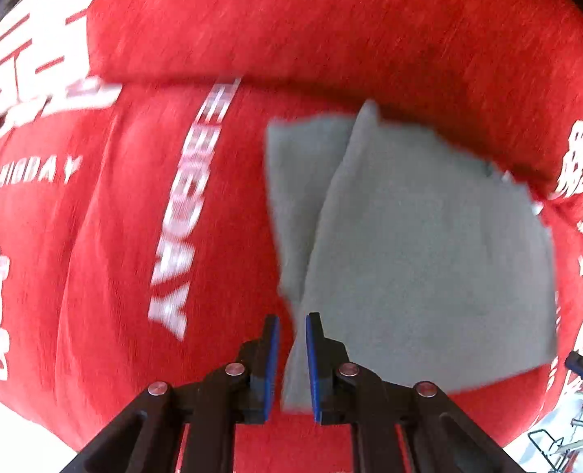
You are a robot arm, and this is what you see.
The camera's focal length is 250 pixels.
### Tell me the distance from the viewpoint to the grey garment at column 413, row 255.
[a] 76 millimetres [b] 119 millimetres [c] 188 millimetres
c

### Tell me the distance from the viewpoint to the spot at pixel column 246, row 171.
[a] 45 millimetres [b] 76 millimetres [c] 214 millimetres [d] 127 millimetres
c

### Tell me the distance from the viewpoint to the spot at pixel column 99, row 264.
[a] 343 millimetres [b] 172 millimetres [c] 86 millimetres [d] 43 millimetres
b

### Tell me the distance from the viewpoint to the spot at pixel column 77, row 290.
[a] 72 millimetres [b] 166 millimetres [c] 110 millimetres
b

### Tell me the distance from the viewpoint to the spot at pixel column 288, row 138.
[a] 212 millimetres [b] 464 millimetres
a

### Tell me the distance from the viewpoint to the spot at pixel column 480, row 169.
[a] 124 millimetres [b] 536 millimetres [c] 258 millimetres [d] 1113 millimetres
c

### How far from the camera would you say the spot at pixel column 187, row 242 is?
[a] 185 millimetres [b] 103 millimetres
a

